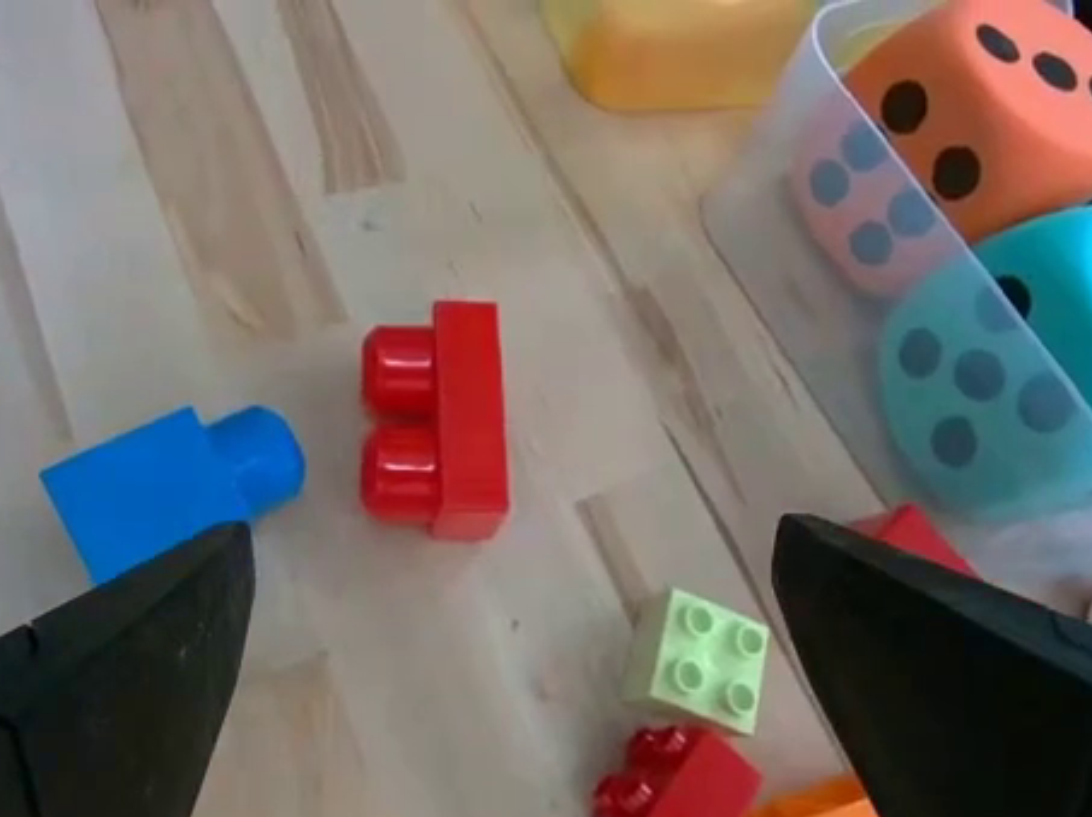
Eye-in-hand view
need width of the light-green block located at x=705, y=656
Give it in centimetres. 4 centimetres.
Tell me how far into the scene the light-green block located at x=705, y=656 sits, measured from the camera. Give it in centimetres. 22 centimetres.
The red block located at x=439, y=415 — how long is it? Give it in centimetres. 7 centimetres.
I'd like the distance from the camera to the blue block located at x=162, y=490. Give it in centimetres. 19 centimetres.
What's the distance to the red block located at x=439, y=415 from the camera position? Give it in centimetres. 21 centimetres.
